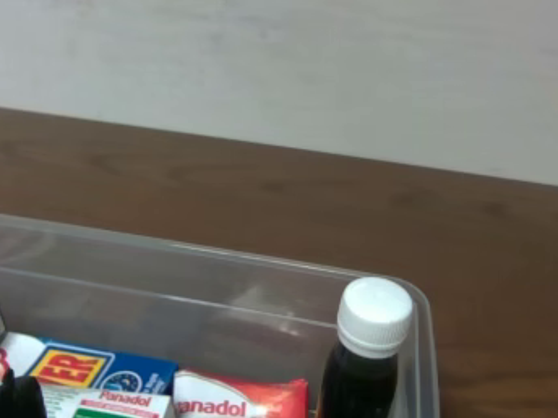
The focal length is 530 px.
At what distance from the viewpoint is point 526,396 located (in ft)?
1.028

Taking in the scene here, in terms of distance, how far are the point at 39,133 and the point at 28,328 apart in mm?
390

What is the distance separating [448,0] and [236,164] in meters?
0.273

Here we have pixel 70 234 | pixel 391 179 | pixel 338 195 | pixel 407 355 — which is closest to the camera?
pixel 407 355

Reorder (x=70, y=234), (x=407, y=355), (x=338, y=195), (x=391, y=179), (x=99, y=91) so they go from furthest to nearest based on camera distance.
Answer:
(x=99, y=91)
(x=391, y=179)
(x=338, y=195)
(x=70, y=234)
(x=407, y=355)

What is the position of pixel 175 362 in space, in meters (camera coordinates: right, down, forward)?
(-0.057, 0.086, 0.293)

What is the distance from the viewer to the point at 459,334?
14.18 inches

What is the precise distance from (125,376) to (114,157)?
1.167 ft

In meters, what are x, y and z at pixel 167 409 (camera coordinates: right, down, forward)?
(-0.048, 0.087, 0.226)

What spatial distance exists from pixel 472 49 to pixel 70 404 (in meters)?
0.486

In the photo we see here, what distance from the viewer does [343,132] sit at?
0.603 meters

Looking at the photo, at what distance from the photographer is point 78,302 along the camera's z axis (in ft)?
0.969

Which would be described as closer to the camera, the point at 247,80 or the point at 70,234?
the point at 70,234

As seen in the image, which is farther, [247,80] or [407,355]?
[247,80]

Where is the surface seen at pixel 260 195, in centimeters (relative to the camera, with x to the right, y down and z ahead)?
(-1.8, -1.3, 52.5)

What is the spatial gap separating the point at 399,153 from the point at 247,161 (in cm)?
17.3

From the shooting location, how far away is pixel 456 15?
520mm

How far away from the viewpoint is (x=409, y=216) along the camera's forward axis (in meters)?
0.502

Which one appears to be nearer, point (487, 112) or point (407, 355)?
point (407, 355)

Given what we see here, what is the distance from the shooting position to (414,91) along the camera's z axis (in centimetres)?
56.2

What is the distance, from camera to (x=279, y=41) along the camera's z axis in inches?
22.69

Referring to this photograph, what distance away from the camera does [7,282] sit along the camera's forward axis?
0.298m

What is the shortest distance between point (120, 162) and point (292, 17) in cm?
24.0
